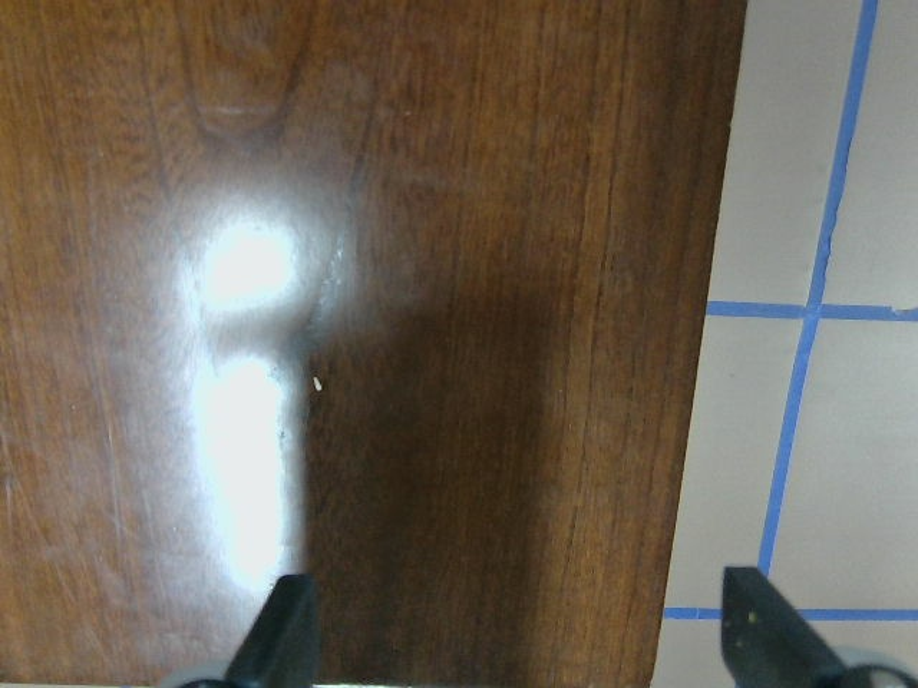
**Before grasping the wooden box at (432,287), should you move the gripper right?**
No

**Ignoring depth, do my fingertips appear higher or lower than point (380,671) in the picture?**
Higher

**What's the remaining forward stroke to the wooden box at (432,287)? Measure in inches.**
2.7 inches

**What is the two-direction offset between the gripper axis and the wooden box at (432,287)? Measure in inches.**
Left: 0.9 inches and up: 2.8 inches

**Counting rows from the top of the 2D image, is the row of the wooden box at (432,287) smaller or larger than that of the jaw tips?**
Smaller

